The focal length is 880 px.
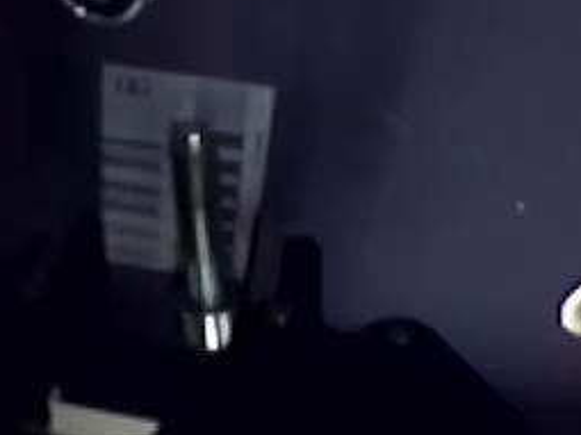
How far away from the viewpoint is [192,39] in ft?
0.56

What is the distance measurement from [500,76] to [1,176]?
11.2cm

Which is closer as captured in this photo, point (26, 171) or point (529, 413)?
point (26, 171)

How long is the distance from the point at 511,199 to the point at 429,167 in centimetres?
1.9

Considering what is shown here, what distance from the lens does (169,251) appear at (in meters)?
0.20

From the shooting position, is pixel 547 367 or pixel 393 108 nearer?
pixel 393 108

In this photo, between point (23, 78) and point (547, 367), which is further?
point (547, 367)

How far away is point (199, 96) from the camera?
0.579 feet

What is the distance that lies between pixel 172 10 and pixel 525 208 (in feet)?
0.28

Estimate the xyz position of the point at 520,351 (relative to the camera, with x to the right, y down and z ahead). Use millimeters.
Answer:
(55, 33, 205)

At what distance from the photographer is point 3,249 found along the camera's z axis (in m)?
0.20

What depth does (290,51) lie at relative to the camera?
169 millimetres

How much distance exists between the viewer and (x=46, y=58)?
175 millimetres

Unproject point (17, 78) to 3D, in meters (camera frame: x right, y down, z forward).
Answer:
(-0.058, -0.029, 0.178)

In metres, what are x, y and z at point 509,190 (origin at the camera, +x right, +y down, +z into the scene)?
(0.046, -0.006, 0.181)

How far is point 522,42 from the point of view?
0.534 ft

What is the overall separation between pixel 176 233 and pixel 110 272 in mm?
20

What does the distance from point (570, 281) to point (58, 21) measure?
126 millimetres

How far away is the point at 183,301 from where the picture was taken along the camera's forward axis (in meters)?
0.19

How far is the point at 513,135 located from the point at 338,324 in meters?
0.06

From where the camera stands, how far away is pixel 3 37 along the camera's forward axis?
0.17 meters
